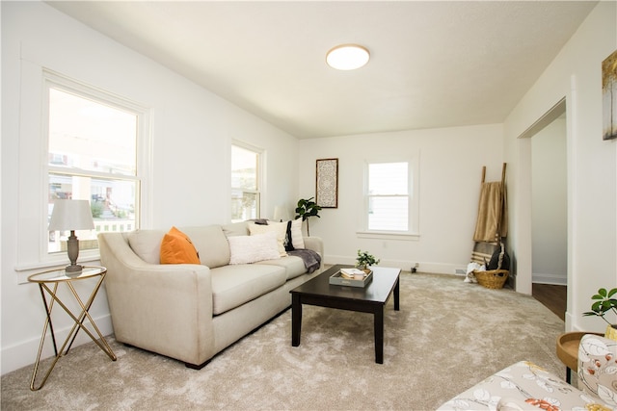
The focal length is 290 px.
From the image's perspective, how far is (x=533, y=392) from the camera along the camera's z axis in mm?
1085

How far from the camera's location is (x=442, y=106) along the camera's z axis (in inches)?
156

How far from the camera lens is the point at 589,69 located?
2135 millimetres

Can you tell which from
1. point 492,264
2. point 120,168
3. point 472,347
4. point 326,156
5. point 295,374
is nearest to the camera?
point 295,374

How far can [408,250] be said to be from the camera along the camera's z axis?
5.21 meters

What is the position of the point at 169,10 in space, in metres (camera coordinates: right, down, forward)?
(-1.01, -1.42, 2.08)

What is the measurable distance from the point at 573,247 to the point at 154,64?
13.7ft

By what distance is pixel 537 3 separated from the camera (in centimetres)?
197

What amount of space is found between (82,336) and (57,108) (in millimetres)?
1805

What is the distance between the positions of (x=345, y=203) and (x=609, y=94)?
4.07 m

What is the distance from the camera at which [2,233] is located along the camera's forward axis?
1.86m

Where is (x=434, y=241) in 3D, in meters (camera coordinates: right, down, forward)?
(2.22, 0.63, 5.06)

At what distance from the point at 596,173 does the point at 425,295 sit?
2.16m

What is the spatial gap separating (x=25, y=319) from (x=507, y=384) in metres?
2.86

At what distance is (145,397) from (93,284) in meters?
1.20

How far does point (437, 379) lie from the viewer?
6.01ft

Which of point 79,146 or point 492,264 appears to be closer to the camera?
point 79,146

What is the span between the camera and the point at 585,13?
2.08 m

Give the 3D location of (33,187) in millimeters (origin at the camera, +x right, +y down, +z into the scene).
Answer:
(-1928, -128, 2006)

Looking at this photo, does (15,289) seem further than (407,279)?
No

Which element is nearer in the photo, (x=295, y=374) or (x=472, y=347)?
(x=295, y=374)

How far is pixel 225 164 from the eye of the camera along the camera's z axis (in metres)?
3.77

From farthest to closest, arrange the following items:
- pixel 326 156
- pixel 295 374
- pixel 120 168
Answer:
pixel 326 156 → pixel 120 168 → pixel 295 374
